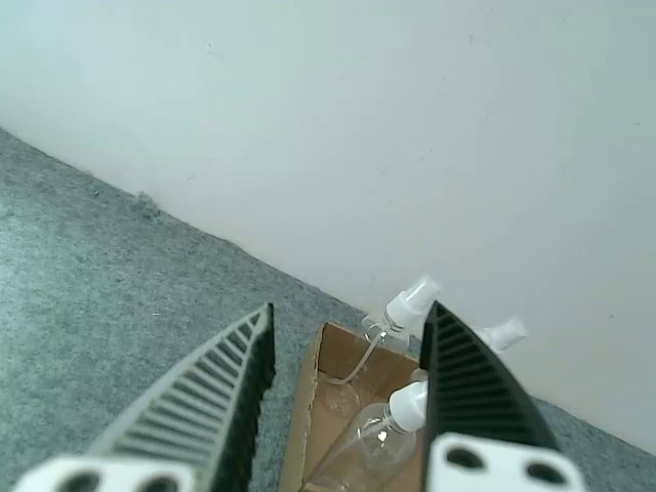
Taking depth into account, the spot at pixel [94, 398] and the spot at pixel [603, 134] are 44 cm apart.
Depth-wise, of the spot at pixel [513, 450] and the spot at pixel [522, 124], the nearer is the spot at pixel [513, 450].
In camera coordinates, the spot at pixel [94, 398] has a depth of 28 cm.
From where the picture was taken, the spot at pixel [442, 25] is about 39 cm away.
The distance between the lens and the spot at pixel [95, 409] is 28 cm.
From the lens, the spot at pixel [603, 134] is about 40 cm away.
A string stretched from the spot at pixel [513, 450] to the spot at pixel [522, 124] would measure 40 cm.
